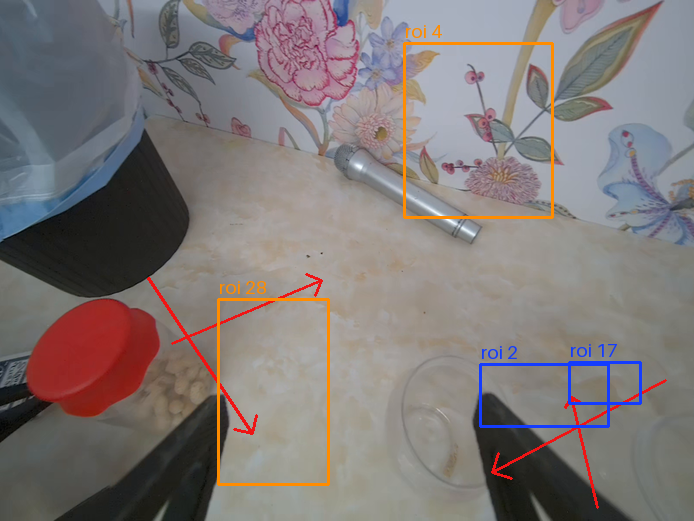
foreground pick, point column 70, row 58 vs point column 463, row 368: Point column 70, row 58
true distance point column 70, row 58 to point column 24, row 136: 0.064 metres
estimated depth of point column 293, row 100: 0.438 metres
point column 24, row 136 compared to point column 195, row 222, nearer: Point column 24, row 136
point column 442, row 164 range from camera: 0.411 metres
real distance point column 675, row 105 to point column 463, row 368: 0.307 metres
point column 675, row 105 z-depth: 0.264 metres
